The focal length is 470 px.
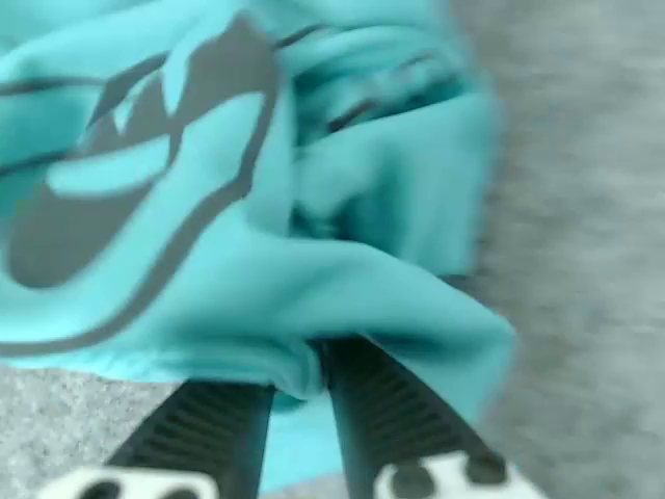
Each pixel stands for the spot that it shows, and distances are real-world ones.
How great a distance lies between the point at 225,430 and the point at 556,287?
13.0 centimetres

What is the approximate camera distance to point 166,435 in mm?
87

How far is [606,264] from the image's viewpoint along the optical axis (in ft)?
0.543

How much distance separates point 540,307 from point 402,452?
0.110m

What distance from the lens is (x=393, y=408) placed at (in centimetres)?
9.6

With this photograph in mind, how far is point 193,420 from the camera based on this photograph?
92 millimetres

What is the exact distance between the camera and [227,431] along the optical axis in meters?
0.091

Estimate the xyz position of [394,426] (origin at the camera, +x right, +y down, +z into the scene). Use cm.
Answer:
(1.4, 3.4, 9.1)

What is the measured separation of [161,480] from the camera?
72mm

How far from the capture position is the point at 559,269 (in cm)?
16.8

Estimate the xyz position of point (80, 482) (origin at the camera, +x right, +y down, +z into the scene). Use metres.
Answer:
(-0.036, 0.035, 0.070)

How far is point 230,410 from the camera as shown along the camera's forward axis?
97 mm

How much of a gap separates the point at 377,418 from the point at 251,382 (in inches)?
1.19
